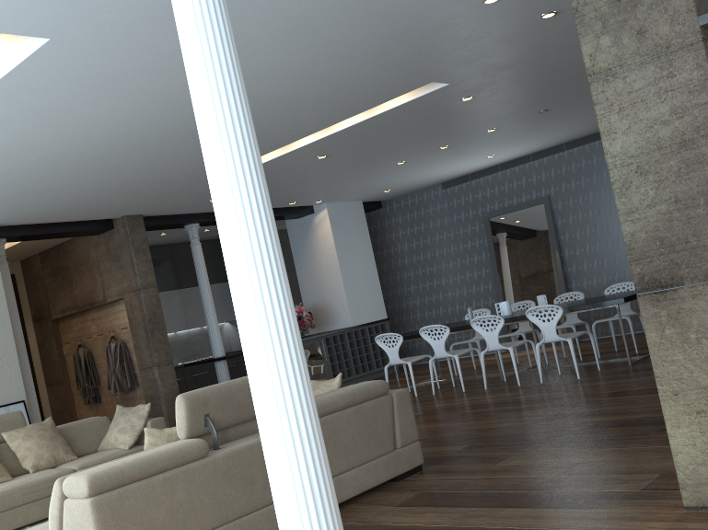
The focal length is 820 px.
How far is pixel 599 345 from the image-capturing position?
1145cm

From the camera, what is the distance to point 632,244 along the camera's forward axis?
12.4 ft

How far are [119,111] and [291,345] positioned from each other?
4.24 metres

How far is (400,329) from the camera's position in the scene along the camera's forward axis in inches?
587

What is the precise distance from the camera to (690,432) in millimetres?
3679

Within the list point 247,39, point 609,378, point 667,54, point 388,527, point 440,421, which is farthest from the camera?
point 609,378

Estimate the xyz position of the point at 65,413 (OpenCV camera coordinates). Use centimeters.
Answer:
(-427, 220, 1186)

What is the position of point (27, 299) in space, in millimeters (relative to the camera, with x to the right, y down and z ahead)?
(-4980, 524, 12217)

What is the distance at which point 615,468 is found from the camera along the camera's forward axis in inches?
185

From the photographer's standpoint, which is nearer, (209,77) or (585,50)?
(209,77)

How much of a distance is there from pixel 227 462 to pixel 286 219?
929 centimetres

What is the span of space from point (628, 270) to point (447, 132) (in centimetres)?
415

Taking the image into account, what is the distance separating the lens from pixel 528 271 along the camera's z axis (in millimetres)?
13017

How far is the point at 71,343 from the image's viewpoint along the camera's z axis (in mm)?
11755

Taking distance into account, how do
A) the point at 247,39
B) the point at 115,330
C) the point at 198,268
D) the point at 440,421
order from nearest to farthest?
the point at 247,39, the point at 440,421, the point at 115,330, the point at 198,268

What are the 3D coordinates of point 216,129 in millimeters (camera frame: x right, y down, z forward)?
(-389, -384, 2313)

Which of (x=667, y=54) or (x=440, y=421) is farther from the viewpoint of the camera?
(x=440, y=421)

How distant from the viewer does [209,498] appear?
429 cm

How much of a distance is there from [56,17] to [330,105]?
3.31m

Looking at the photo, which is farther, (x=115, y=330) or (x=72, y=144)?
(x=115, y=330)

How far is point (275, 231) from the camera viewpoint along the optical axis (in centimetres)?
236

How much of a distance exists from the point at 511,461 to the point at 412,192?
30.8 ft

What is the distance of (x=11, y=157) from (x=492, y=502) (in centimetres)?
465
